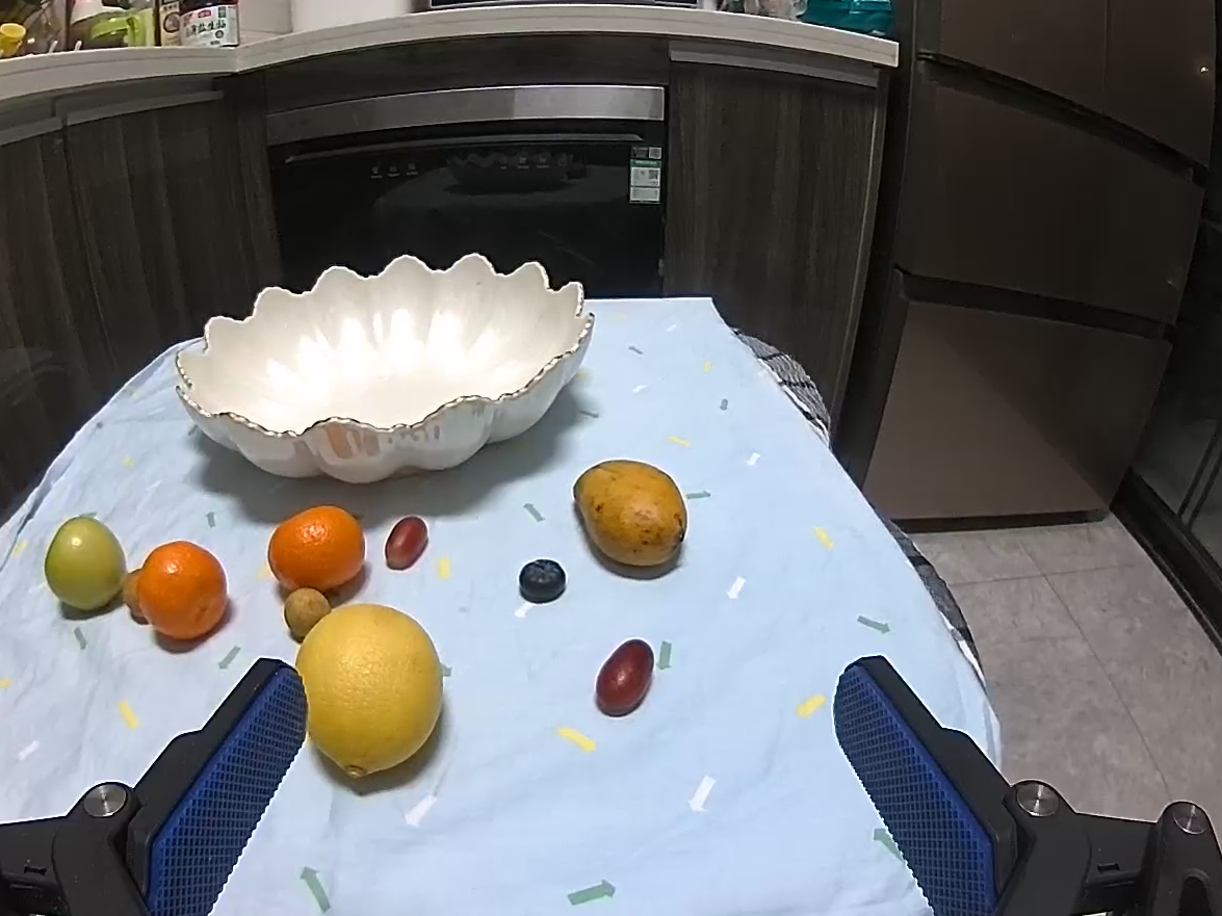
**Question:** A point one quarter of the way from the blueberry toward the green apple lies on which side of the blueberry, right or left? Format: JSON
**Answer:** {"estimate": "left"}

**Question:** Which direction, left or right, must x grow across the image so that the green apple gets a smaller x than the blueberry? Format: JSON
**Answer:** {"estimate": "right"}

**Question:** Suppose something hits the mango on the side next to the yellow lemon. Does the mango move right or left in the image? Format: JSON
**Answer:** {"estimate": "right"}

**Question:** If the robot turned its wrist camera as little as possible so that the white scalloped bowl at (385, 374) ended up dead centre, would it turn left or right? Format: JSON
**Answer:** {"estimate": "left"}

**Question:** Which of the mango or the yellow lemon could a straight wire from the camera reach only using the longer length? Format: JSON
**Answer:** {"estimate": "the mango"}

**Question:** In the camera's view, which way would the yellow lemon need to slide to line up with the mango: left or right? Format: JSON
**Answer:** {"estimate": "right"}

